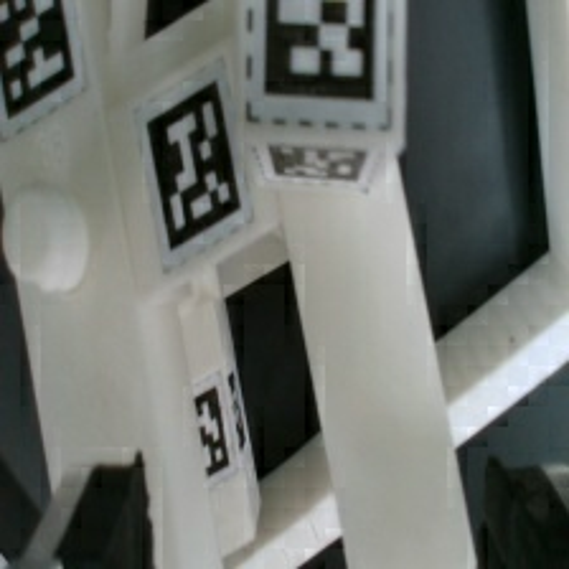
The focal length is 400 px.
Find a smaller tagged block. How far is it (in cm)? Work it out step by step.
Location: (199, 194)
Edges: (148, 174), (235, 157)
Size in pixels = √((235 - 148)² + (174 - 157)²) = 89 px
True size ≈ 2.3 cm
Depth = focal length · true size / size in pixels = 400 · 2.3 / 89 = 10.3 cm
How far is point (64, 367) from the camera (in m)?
0.108
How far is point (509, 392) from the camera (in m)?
0.226
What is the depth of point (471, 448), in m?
0.281
